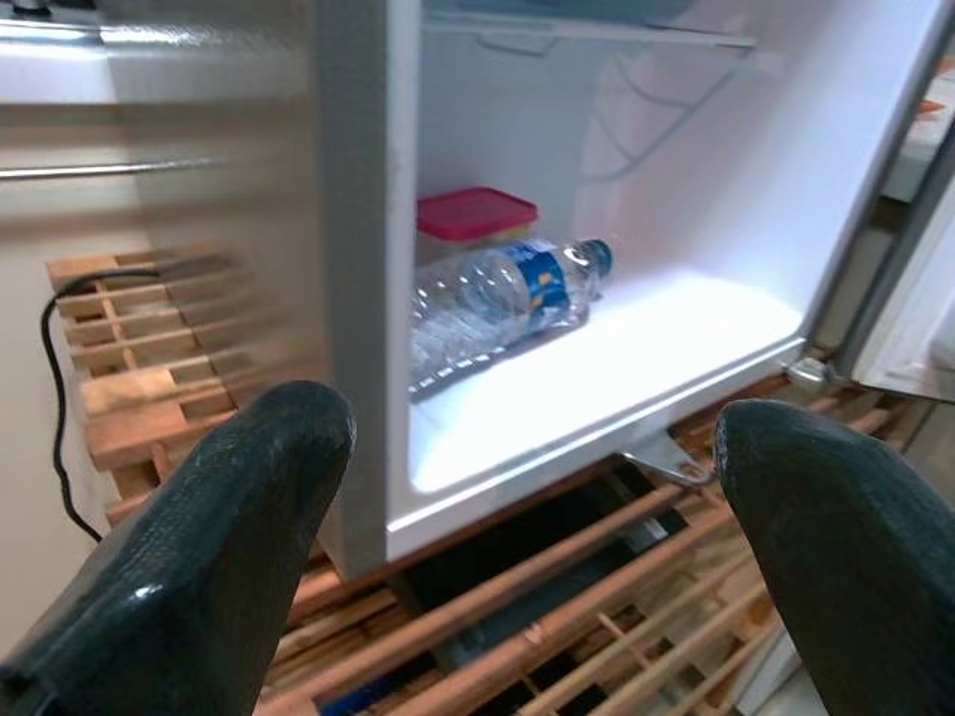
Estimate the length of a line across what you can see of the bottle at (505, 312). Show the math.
Real size ≈ 6.9 cm
Edge pixels: (476, 250), (523, 350)
Size in pixels = √((523 - 476)² + (350 - 250)²) = 110 px
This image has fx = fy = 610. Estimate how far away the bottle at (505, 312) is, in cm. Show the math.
Depth = focal length · real size / size in pixels = 610 · 6.9 / 110 = 38.3 cm
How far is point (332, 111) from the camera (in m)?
0.166
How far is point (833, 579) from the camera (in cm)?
7.3
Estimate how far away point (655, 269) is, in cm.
52.6
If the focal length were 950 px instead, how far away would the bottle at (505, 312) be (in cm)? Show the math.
Depth = focal length · real size / size in pixels = 950 · 6.9 / 110 = 59.6 cm
